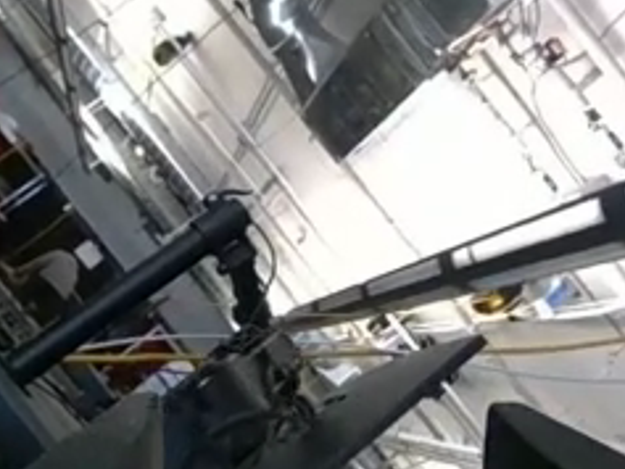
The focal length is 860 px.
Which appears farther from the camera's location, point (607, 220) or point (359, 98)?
point (359, 98)

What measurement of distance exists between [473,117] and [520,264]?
1.028m

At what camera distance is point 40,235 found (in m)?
5.054

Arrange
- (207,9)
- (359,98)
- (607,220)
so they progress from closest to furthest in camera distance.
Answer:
(607,220), (359,98), (207,9)

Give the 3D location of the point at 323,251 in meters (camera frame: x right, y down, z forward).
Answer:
(0.056, 0.116, 5.546)

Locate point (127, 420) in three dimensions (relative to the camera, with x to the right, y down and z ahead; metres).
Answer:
(-0.021, 0.021, 0.095)

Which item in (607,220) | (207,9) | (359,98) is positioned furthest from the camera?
(207,9)

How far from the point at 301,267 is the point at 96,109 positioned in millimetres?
1691

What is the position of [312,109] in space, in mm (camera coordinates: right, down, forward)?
(-10, -601, 4185)

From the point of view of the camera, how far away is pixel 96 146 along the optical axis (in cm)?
547.6

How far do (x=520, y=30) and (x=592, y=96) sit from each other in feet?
1.189

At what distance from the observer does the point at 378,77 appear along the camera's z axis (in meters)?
3.554

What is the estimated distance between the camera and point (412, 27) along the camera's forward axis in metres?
3.187

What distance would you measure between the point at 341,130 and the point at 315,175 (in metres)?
1.254

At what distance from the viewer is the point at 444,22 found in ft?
9.944

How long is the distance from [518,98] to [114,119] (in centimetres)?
297.0

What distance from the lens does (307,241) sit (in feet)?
18.458

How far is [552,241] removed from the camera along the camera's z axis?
2.664 meters

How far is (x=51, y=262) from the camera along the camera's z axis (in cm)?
490.0

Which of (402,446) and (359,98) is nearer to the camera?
(359,98)

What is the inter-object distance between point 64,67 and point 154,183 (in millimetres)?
911

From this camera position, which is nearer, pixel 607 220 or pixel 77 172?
pixel 607 220

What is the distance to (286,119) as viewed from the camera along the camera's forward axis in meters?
5.187
